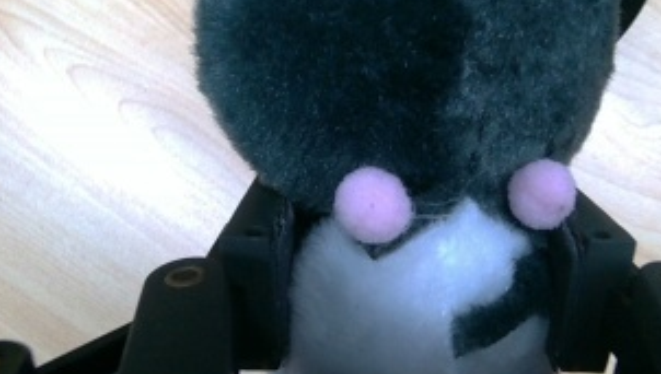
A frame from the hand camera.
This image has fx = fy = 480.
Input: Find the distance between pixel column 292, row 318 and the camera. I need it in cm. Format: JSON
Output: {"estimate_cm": 8.6}
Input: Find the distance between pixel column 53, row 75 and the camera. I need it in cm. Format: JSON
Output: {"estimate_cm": 24.5}
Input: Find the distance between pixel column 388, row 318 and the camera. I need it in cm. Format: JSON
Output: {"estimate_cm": 7.8}
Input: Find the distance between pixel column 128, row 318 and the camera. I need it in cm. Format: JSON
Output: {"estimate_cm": 25.2}
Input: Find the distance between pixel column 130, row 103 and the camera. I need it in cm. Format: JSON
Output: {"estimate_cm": 24.4}
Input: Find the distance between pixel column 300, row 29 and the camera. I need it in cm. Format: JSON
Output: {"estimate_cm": 7.2}
